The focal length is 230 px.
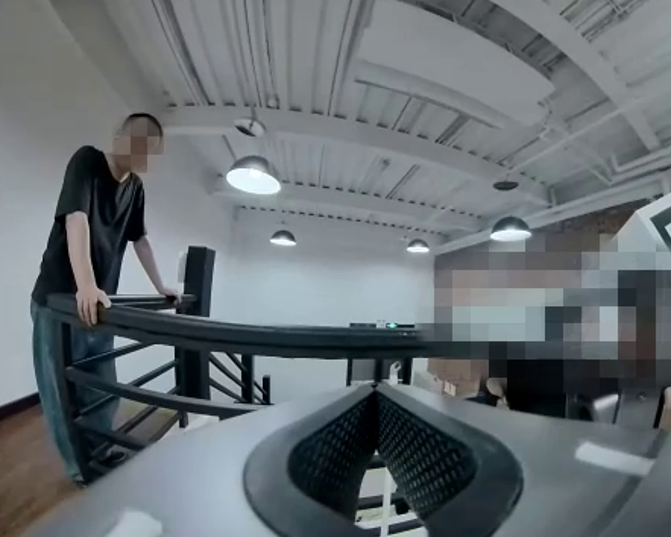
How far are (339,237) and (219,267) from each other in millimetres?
3024

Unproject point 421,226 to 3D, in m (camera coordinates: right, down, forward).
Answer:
(2.347, -1.177, 5.980)

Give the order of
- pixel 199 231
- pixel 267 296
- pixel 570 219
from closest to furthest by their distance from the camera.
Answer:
pixel 570 219 < pixel 199 231 < pixel 267 296

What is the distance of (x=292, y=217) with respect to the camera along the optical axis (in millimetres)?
5917

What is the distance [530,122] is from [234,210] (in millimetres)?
5783

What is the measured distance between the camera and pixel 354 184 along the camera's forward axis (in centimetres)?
407.7

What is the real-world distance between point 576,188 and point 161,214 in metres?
6.10

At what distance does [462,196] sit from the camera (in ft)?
12.64

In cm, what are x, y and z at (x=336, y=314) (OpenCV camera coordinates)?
(0.6, 120.7, 590.1)

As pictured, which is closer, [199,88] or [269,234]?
[199,88]

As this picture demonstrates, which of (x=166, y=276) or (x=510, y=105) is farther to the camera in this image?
(x=166, y=276)

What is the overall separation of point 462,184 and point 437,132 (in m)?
1.45

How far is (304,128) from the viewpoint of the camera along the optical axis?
232.7 centimetres

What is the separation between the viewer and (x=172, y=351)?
3004mm

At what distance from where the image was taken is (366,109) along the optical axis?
2.24 meters

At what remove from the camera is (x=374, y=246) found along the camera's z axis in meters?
6.17

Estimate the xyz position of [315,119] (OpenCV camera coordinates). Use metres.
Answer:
(-0.268, -1.679, 2.345)

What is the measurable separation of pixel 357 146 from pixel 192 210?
284.1 cm

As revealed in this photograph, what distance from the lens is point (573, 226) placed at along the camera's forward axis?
2.38 meters

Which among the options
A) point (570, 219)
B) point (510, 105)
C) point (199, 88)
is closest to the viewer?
point (510, 105)

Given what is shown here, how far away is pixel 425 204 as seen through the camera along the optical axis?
4.49 metres

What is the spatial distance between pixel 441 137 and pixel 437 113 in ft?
1.39

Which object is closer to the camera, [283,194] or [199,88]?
[199,88]
